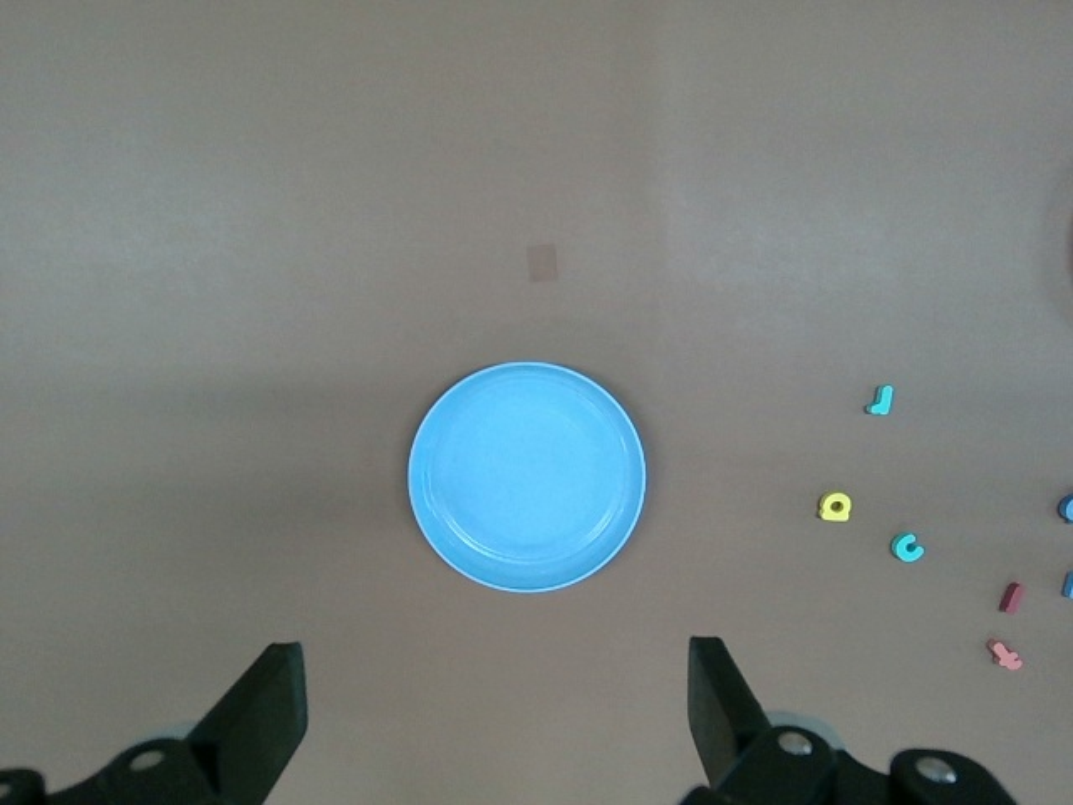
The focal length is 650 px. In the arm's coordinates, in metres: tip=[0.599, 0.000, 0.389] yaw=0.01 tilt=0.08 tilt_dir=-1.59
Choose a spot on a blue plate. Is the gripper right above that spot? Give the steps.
Blue plate: pixel (527, 457)
Spot straight below the gripper: (530, 406)
Gap right in the image: about -0.003 m
Gap up in the image: about -0.044 m
Image right, in the arm's axes = (cos(yaw), sin(yaw)) = (cos(0.01), sin(0.01)) = (1.000, 0.010)
Image up, in the arm's axes = (-sin(yaw), cos(yaw)) = (-0.010, 1.000)
Move = gap right * image right + gap up * image up = -0.003 * (1.000, 0.010) + (-0.044) * (-0.010, 1.000) = (-0.003, -0.044) m
Target = tip + move = (0.599, 0.000) + (-0.003, -0.044) = (0.596, -0.044) m
Length of the move = sqrt((-0.003)^2 + (-0.044)^2) = 0.044 m
Lined up (within 0.02 m)? 0.044 >= 0.02, so no
